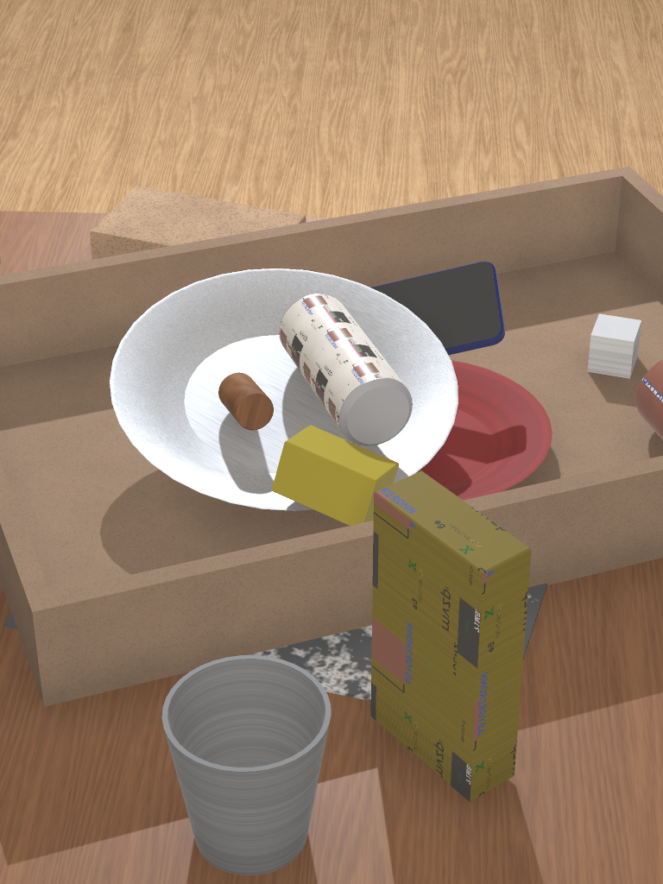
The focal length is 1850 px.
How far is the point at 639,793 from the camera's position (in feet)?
3.500

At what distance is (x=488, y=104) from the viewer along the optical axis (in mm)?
3815

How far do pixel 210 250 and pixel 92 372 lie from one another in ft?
0.434

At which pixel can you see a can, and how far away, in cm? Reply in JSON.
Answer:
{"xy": [345, 369], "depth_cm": 125.4}

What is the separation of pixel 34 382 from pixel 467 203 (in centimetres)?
38.0

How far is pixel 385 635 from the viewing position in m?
1.067

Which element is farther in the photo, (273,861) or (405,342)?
(405,342)

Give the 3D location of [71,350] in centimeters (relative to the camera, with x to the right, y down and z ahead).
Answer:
(-20.4, -7.2, 145.3)

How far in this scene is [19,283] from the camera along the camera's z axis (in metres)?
1.405

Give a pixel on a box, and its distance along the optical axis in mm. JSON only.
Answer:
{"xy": [332, 475], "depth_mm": 1197}

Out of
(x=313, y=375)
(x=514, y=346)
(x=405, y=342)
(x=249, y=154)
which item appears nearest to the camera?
(x=313, y=375)

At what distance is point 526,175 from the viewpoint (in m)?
3.546

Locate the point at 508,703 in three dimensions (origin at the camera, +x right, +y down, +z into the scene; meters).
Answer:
(0.099, 0.146, 1.035)

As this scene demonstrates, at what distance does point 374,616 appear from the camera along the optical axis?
1069 mm

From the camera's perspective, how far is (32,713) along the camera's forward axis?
3.684 feet

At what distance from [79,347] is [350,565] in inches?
15.66

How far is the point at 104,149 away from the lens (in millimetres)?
3642

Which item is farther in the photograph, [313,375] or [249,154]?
[249,154]

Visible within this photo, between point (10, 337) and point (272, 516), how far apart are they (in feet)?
0.940
